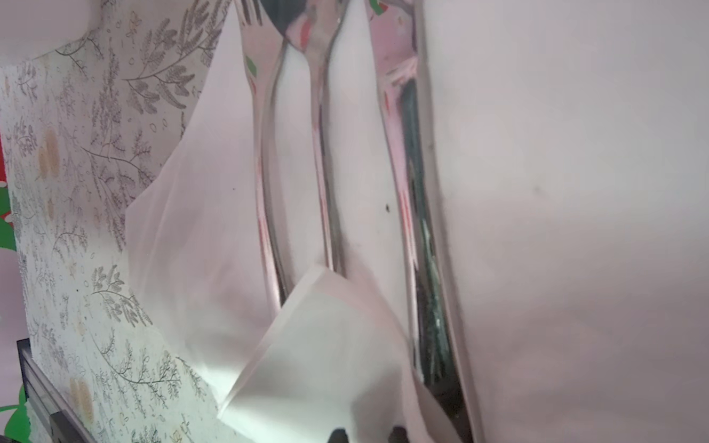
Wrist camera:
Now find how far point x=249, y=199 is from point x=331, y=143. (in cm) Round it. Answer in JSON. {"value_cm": 4}
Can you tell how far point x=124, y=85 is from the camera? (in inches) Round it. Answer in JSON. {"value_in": 8}
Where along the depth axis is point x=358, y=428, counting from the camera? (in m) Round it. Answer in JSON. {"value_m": 0.10}
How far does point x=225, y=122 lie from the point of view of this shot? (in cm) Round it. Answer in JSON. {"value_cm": 14}
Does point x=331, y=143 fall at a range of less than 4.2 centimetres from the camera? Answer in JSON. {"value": false}
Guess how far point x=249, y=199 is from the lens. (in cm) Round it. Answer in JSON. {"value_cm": 13}
